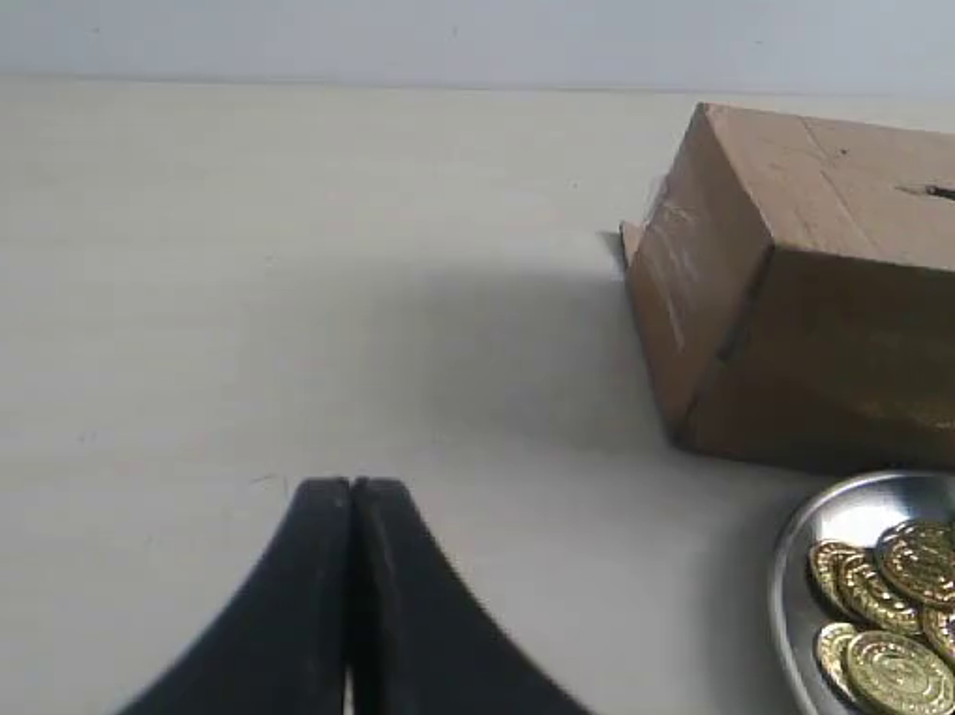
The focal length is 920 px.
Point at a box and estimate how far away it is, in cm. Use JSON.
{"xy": [790, 276], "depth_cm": 33.4}
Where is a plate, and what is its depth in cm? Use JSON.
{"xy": [856, 509], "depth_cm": 35.6}
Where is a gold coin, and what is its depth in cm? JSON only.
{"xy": [894, 670], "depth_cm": 30.5}
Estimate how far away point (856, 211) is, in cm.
35.5
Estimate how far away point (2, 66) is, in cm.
62.6
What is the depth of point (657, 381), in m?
0.416
